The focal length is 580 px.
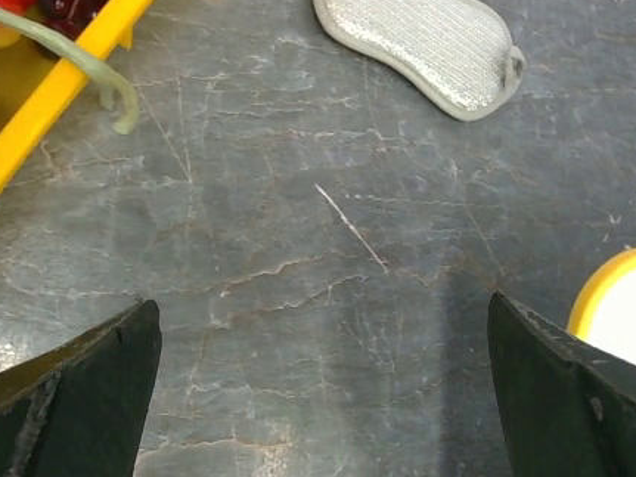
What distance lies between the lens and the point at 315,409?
324 mm

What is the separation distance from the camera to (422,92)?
1.291 feet

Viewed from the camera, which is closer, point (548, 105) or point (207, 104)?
point (207, 104)

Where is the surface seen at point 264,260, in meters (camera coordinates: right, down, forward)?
(-0.030, 0.013, 0.331)

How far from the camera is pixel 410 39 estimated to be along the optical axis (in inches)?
14.94

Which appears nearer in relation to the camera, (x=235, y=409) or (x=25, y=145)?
(x=25, y=145)

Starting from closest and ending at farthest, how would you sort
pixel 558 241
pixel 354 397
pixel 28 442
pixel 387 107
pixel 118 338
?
pixel 28 442 → pixel 118 338 → pixel 354 397 → pixel 387 107 → pixel 558 241

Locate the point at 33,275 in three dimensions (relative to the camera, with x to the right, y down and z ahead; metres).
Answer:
(-0.140, 0.018, 0.287)

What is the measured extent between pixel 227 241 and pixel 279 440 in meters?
0.113

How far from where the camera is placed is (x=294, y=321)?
0.330 m

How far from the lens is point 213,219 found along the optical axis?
0.325m

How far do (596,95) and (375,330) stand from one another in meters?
0.276

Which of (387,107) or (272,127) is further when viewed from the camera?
(387,107)

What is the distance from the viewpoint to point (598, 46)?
469 millimetres

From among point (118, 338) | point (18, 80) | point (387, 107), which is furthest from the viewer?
point (387, 107)

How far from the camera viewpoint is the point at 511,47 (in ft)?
1.299

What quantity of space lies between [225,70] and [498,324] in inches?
10.35

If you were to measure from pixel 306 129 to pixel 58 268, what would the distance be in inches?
6.35

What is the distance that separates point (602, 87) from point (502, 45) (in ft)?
0.380

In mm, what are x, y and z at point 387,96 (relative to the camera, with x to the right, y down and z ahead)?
(46, -94, 383)

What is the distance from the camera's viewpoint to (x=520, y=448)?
0.387 ft

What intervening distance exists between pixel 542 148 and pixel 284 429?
10.78 inches

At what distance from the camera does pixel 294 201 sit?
344mm
